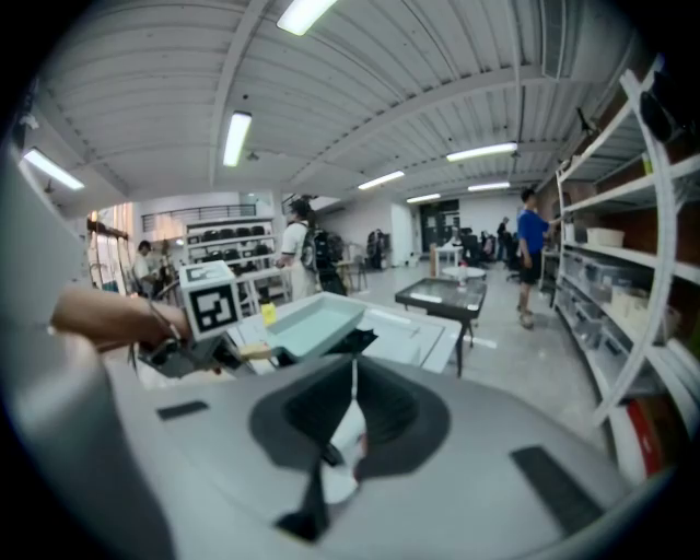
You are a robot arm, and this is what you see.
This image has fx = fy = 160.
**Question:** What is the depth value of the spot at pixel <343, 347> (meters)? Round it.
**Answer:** 0.36m

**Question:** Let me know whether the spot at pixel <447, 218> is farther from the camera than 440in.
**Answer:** no

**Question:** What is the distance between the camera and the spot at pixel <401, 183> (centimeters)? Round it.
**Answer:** 466cm

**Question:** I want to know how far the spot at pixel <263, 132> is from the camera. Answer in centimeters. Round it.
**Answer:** 182cm

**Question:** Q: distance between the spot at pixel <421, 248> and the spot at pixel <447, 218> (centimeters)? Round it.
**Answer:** 147cm

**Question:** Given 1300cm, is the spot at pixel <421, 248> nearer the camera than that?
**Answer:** yes

